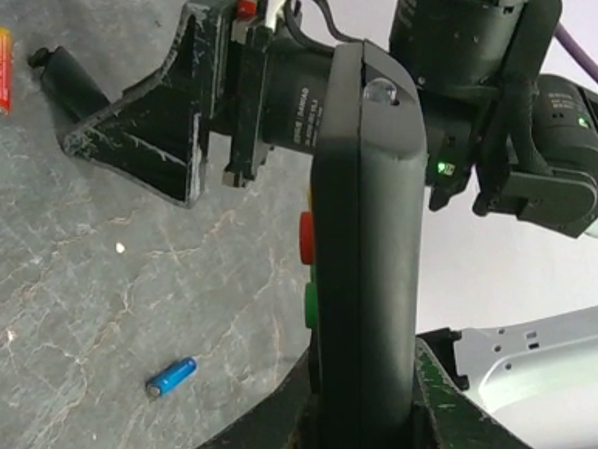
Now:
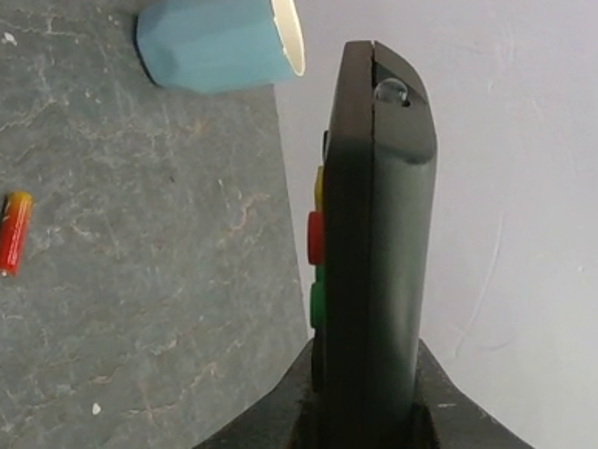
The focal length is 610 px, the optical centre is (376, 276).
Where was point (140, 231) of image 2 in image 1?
[132, 76]
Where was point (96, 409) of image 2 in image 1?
[120, 248]
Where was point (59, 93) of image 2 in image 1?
out of view
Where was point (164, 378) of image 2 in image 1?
[183, 222]
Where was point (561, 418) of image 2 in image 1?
[585, 243]
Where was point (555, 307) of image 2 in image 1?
hidden
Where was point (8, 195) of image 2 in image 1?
out of view
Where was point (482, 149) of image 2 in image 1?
out of view
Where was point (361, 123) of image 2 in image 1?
on the gripper
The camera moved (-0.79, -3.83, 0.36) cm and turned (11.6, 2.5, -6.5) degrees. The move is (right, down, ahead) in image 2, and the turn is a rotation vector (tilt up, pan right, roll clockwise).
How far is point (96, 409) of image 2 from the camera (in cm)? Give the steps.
Same point in image 1: (120, 248)
Lens distortion: small
With the camera's turn undone = (120, 248) rotated by (-11.6, -2.5, 6.5) degrees = (84, 341)
Disparity in y = 341 - 409 = -68 px
Pixels from centre = 341 - 276 = 65 px
Depth = (focal length × move down - pixels from centre × move ahead) / disparity = (610 × (-3.83) - 65 × 0.36) / (-68) = (-2336.3 - 23.4) / (-68) = -2359.7 / (-68) = 34.7 cm
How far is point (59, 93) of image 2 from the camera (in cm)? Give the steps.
Same point in image 1: out of view, so can't triangulate
Depth by eye ≈ 34.9 cm
